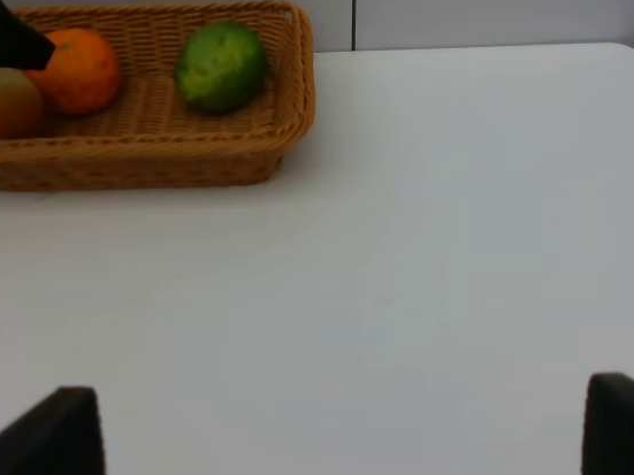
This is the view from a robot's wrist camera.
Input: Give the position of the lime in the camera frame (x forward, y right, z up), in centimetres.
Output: (55.9, -7.7, 14.2)
